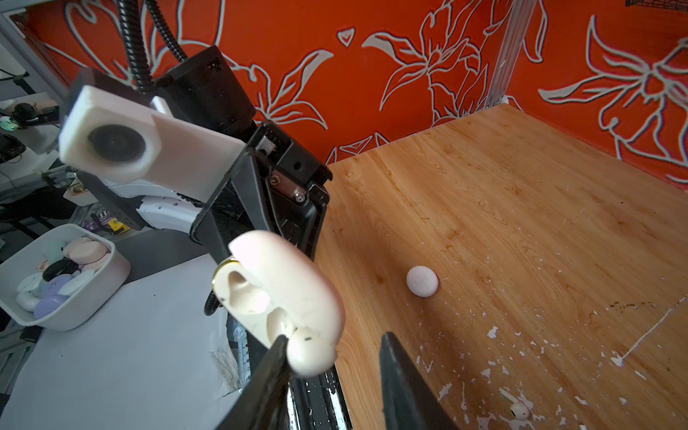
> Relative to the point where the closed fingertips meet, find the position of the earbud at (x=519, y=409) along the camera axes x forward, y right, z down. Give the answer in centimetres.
(19.5, 22.2, 17.6)
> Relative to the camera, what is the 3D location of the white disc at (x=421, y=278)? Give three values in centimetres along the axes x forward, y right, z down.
(39.5, 14.0, 10.8)
